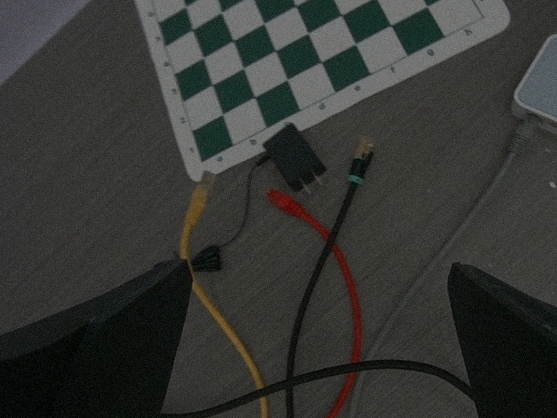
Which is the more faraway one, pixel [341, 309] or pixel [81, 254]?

pixel [81, 254]

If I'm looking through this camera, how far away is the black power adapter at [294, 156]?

~0.392 m

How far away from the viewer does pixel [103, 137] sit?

~0.510 m

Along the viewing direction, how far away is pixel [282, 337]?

~0.384 m

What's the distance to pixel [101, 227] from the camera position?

~0.483 m

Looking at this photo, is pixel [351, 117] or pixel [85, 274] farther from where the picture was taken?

pixel [85, 274]

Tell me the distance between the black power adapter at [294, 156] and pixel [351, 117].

~0.067 m

